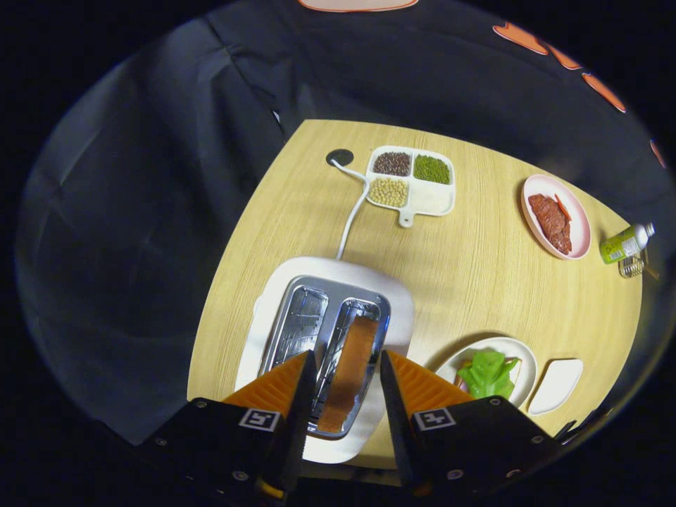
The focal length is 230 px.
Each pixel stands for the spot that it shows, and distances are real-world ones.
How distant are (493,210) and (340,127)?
417 millimetres

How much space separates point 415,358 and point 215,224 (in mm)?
813

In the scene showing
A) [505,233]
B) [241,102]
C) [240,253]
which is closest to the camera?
[505,233]

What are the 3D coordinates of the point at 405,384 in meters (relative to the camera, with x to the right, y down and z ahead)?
(0.033, 0.075, 0.094)

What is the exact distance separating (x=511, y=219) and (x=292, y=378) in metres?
0.449

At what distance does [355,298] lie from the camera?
6.88 inches

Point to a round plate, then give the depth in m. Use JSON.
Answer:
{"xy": [527, 357], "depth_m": 0.232}

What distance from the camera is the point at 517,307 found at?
0.941 ft

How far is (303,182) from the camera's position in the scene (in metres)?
0.444

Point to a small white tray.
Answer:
[556, 384]

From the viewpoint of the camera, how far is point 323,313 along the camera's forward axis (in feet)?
0.590

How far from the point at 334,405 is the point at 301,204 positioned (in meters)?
0.379

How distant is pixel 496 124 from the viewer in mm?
395

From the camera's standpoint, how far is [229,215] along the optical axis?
0.835m

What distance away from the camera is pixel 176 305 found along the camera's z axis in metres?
0.620

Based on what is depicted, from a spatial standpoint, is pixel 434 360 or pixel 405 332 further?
pixel 434 360

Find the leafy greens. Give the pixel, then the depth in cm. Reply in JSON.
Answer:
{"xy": [488, 373], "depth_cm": 22.0}

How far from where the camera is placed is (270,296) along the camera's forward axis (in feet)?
0.616

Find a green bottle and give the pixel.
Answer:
(624, 243)

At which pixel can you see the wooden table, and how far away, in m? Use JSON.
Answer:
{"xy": [477, 267], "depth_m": 0.325}

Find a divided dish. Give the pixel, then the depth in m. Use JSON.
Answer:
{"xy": [412, 181], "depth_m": 0.380}

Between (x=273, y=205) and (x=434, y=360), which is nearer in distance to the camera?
(x=434, y=360)

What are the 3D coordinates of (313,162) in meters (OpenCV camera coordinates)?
(-0.056, -0.226, 0.462)
